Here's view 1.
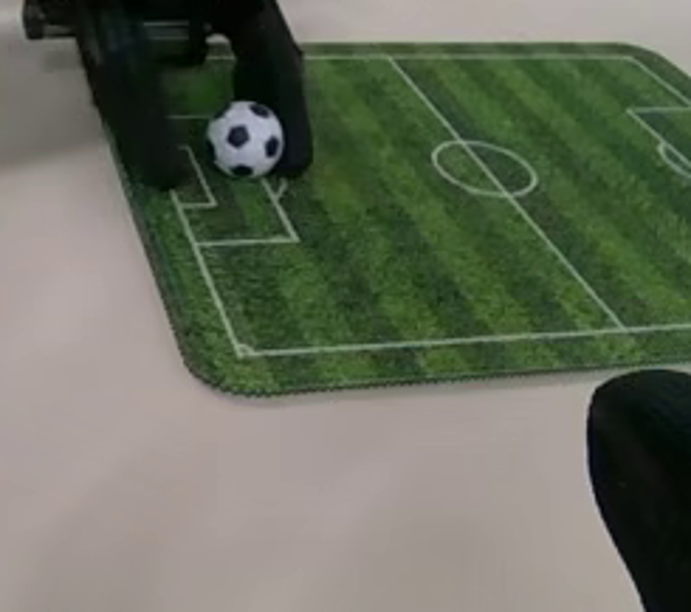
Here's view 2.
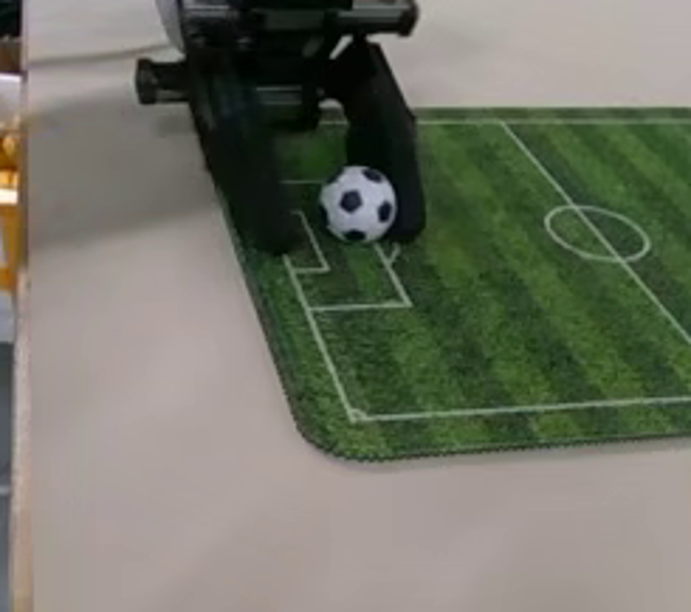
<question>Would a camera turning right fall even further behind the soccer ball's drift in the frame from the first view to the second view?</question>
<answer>no</answer>
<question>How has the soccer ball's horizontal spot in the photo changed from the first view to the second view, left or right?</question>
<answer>right</answer>
